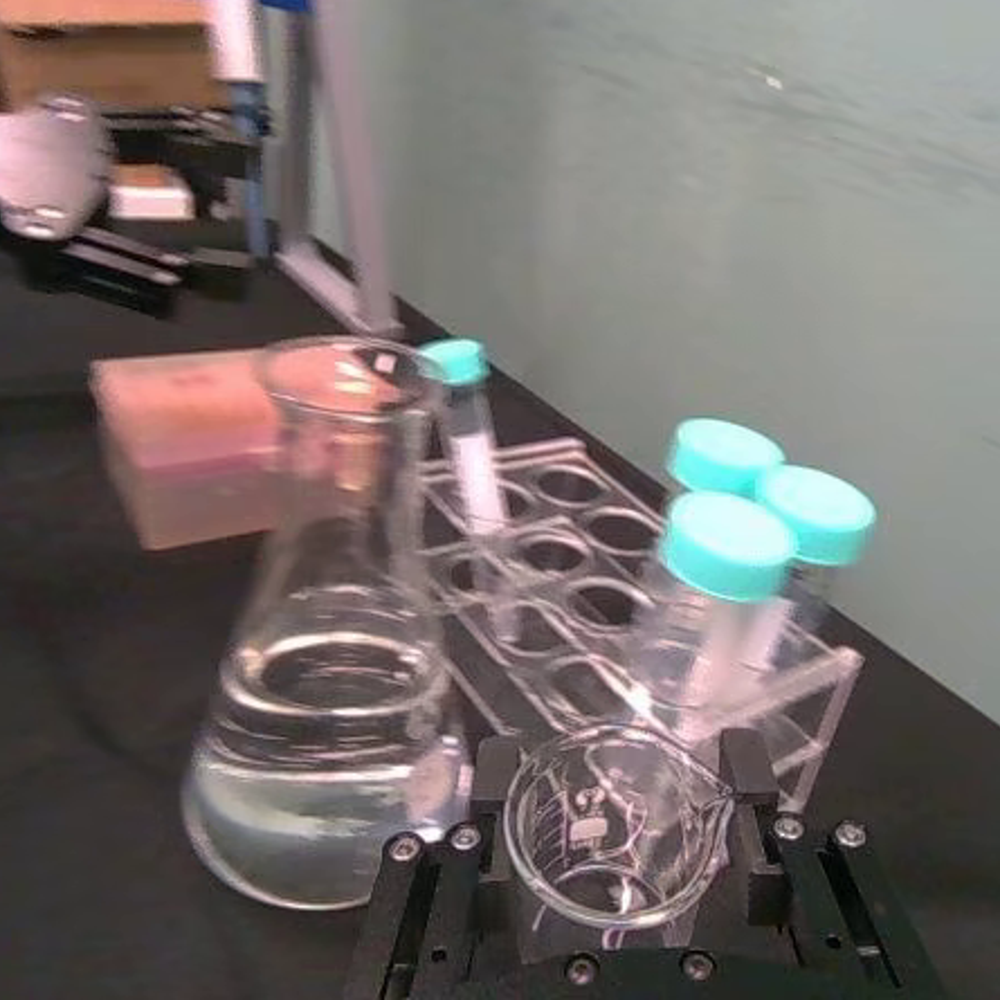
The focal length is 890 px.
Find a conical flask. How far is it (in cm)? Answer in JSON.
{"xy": [329, 747], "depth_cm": 23.3}
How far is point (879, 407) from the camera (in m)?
0.806
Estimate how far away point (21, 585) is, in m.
0.341
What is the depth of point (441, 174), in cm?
131.0
